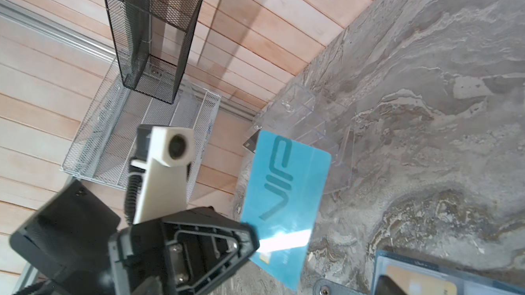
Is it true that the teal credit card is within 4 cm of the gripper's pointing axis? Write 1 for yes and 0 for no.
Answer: 1
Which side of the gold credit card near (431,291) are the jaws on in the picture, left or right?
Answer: left
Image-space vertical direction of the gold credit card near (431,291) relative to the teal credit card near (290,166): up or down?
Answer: down
